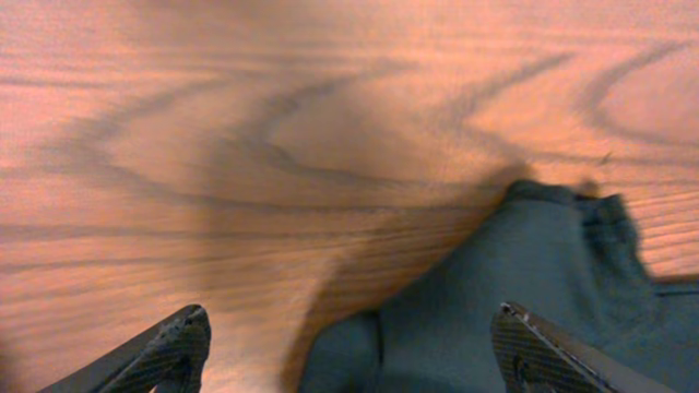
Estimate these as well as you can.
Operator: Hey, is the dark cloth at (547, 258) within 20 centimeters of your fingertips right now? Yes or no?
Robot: Yes
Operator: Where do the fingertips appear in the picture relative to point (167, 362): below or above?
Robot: Above
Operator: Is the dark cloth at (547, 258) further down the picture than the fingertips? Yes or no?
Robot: No
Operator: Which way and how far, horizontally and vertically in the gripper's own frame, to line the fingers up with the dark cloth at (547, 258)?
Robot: Right 9.8 centimeters and down 3.3 centimeters
